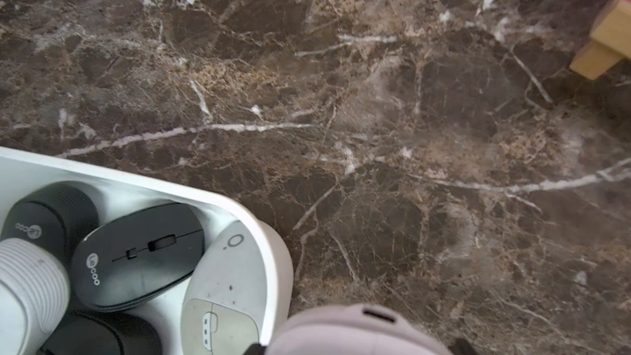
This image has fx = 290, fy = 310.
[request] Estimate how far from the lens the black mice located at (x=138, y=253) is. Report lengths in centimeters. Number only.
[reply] 20.1
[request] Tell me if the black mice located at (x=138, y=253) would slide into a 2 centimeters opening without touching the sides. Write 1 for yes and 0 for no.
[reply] 0
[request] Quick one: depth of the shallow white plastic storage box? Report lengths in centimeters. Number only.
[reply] 20.2
